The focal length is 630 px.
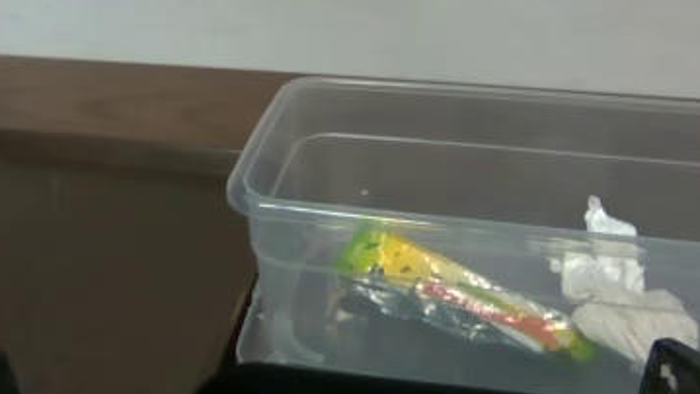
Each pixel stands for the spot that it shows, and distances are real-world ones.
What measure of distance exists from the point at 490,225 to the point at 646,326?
3.53 inches

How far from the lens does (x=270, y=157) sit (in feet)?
0.966

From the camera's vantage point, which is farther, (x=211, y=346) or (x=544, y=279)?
(x=211, y=346)

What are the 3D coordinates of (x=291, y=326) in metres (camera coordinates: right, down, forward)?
(-0.029, 0.063, 0.310)

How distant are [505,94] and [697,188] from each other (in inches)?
4.61

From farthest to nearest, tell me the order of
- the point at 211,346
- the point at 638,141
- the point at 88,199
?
the point at 88,199
the point at 638,141
the point at 211,346

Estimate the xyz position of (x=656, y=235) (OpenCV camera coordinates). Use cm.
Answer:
(17.5, 2.1, 37.3)

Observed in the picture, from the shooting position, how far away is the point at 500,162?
360mm

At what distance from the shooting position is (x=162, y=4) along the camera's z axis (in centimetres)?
60.1

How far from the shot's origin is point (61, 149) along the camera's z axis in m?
0.471

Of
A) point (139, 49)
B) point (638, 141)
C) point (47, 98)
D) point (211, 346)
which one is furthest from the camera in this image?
point (139, 49)

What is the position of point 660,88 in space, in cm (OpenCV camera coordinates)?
(28.0, -9.8, 58.1)

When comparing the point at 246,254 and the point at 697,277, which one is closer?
the point at 697,277

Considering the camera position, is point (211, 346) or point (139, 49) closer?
point (211, 346)

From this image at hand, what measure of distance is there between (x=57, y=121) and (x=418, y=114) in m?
0.338

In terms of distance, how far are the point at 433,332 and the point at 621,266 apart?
9.0 centimetres

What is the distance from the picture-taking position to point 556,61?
580mm

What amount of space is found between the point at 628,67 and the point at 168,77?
42.9 cm

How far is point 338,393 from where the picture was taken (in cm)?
25.9

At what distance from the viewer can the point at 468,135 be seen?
13.94 inches

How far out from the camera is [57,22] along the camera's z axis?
62.7 cm

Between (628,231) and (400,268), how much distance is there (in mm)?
138

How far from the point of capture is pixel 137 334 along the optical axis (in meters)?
0.323
